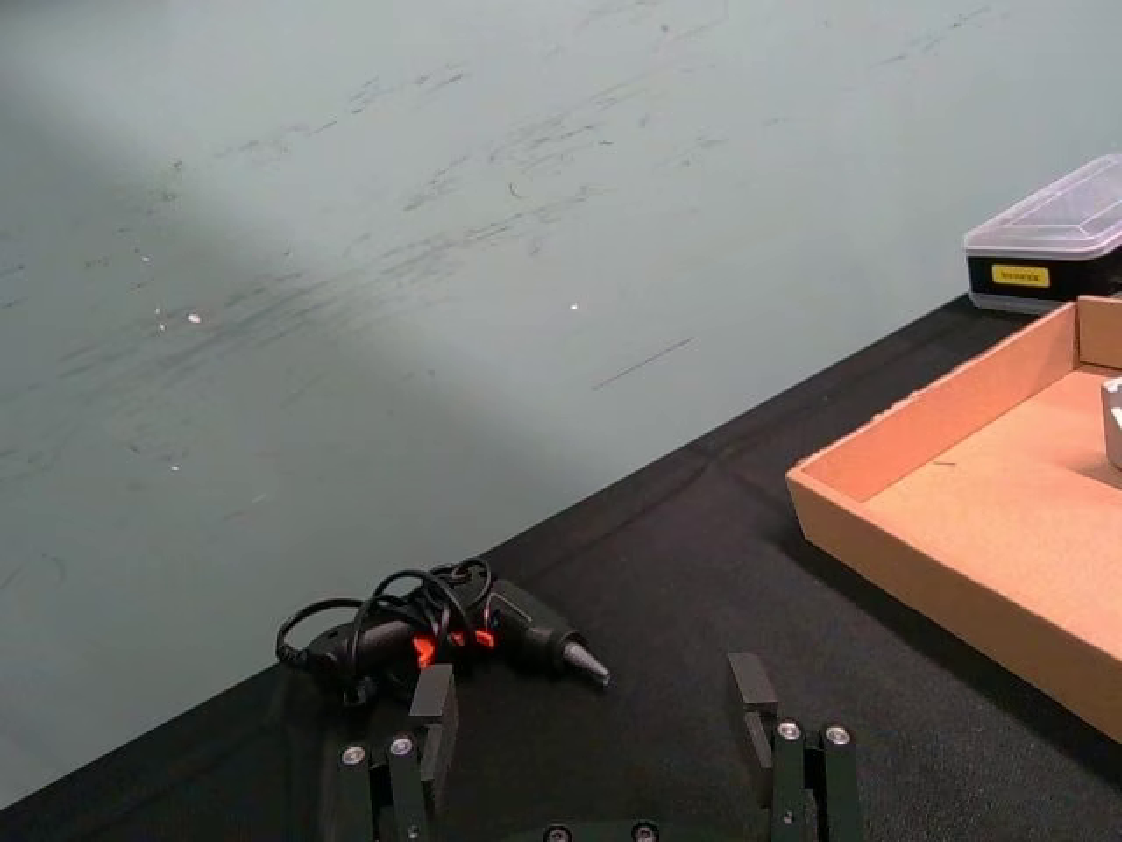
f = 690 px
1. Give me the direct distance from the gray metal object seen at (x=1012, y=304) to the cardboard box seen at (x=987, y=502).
20.6 cm
